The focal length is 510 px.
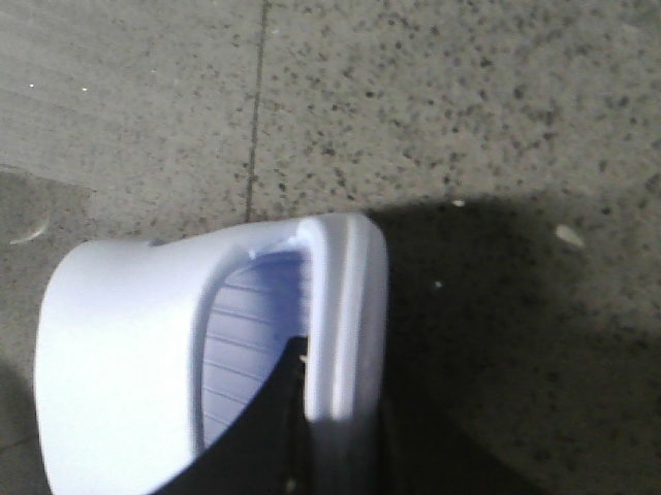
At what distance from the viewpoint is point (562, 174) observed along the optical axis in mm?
130

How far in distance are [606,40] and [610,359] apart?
0.254ft

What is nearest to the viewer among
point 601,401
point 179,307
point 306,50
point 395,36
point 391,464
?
point 391,464

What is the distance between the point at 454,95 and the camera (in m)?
0.154

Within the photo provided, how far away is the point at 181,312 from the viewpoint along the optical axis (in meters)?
0.139

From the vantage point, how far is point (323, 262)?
0.092 meters

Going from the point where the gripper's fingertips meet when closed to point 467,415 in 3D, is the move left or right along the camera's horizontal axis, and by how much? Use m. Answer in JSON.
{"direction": "right", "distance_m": 0.034}

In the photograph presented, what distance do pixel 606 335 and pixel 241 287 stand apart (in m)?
0.095

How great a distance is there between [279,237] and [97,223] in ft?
0.731

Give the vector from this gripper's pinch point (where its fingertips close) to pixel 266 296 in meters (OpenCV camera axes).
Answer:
(-0.020, -0.014, 0.030)

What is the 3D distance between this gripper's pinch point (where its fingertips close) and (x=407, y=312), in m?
0.043

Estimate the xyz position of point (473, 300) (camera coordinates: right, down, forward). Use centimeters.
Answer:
(4.0, 1.8, 13.9)

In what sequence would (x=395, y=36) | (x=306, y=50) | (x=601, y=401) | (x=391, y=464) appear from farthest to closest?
(x=306, y=50) → (x=395, y=36) → (x=601, y=401) → (x=391, y=464)

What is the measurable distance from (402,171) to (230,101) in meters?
0.106

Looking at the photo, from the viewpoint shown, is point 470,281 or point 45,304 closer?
point 470,281

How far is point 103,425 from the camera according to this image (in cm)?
15.5

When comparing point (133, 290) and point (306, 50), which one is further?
point (306, 50)

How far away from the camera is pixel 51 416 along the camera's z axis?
0.552 feet

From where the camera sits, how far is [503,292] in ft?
0.441

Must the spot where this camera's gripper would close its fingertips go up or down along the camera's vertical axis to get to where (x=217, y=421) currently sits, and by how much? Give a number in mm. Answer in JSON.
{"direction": "down", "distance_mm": 23}

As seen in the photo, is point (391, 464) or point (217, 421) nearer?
point (391, 464)

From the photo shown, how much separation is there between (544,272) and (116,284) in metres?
0.127

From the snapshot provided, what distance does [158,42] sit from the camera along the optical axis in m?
0.288

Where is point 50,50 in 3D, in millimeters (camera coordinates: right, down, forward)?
(-222, -149, 411)

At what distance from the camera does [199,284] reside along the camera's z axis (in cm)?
14.0

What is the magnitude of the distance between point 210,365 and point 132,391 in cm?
2.2

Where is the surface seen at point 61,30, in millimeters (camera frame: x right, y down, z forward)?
(-208, -160, 401)
